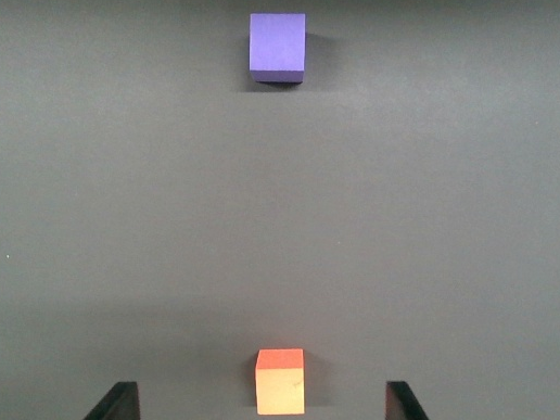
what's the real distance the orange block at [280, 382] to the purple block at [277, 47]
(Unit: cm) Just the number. 40.0
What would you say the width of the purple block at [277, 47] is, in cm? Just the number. 6.3
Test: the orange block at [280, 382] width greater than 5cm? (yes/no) Yes
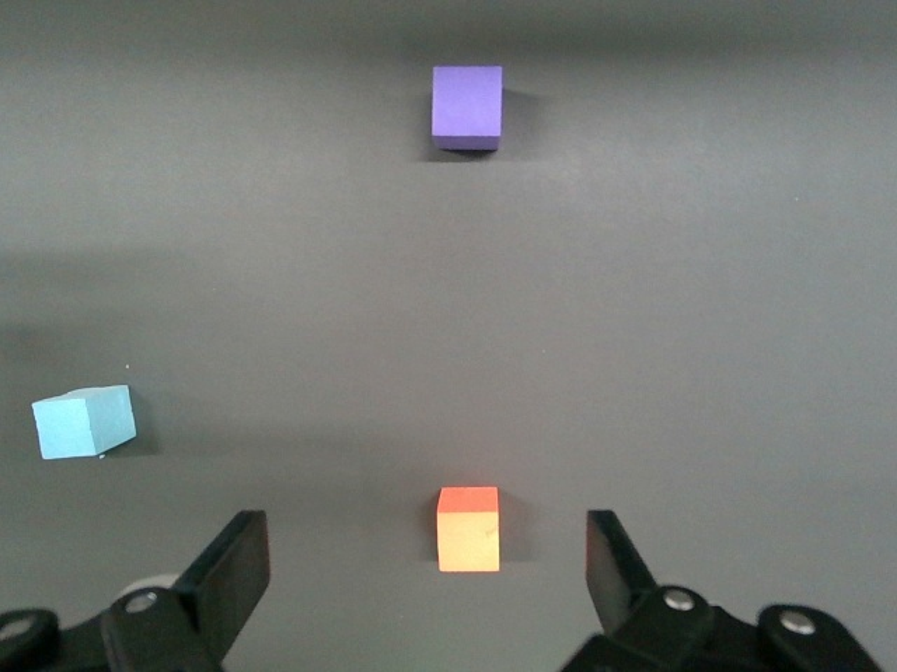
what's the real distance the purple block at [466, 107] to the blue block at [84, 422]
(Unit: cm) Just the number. 48.1
